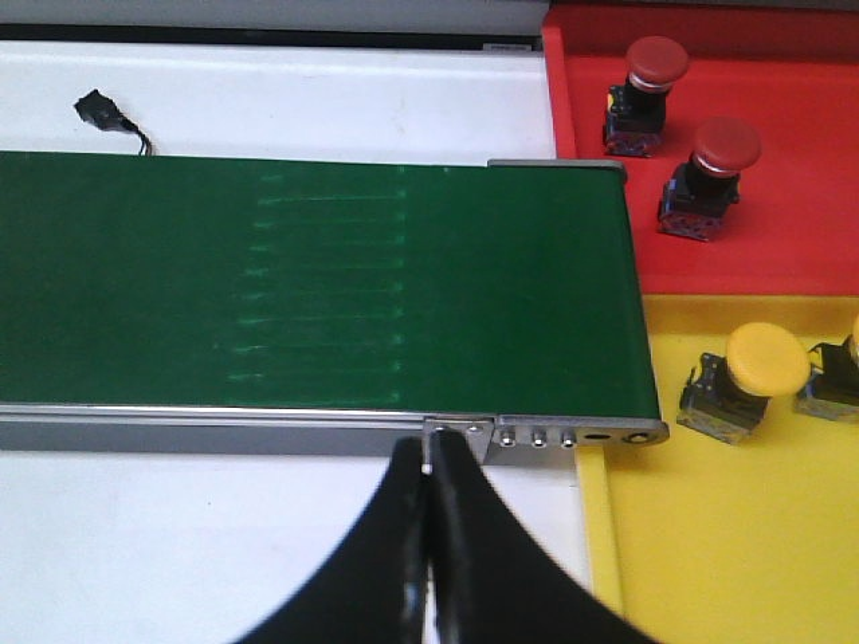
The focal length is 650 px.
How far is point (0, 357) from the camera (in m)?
0.31
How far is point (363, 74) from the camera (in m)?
0.50
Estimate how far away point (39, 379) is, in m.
0.31
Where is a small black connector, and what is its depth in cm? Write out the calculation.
Location: (97, 110)
Endpoints: (81, 99), (154, 148)
Span in pixels = sqrt((154 - 81)^2 + (148 - 99)^2) = 88 px
True span: about 6.3 cm
Distance = focal length * true span / span in pixels = 650 * 6.3 / 88 = 46.5 cm
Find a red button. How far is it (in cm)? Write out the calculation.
Location: (658, 59)
Endpoints: (627, 61), (687, 61)
Span in pixels = 687 - 627 = 60 px
True span: about 3.6 cm
Distance = focal length * true span / span in pixels = 650 * 3.6 / 60 = 39.0 cm
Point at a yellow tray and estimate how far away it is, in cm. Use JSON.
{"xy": [720, 542], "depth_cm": 33.6}
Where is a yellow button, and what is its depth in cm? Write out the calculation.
Location: (768, 361)
Endpoints: (726, 359), (808, 359)
Span in pixels = 808 - 726 = 82 px
True span: about 3.6 cm
Distance = focal length * true span / span in pixels = 650 * 3.6 / 82 = 28.5 cm
